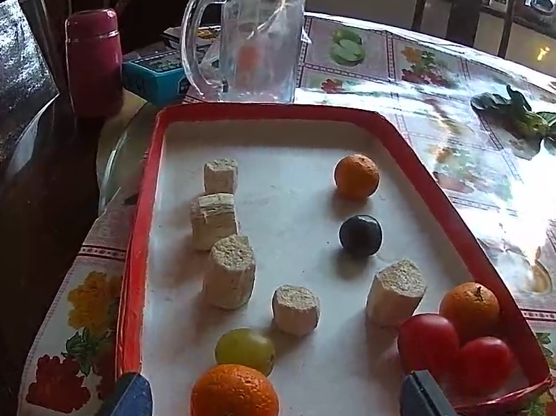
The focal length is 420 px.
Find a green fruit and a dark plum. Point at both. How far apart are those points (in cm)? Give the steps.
Green fruit: pixel (244, 350), depth ~ 18.3 cm
Dark plum: pixel (361, 235), depth ~ 25.6 cm
Difference in the image plane ~ 8.8 cm
Depth difference = 25.6 - 18.3 = 7.3 cm
Straight-line distance = sqrt(difference in the image plane**2 + depth difference**2) = sqrt(8.8**2 + 7.3**2) = 11.4 cm
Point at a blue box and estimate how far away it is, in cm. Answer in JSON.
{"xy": [153, 77], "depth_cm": 40.1}
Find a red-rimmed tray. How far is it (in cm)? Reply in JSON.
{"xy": [282, 176], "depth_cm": 32.5}
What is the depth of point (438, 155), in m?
0.390
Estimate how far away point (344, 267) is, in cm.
25.9
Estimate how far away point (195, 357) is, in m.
0.202
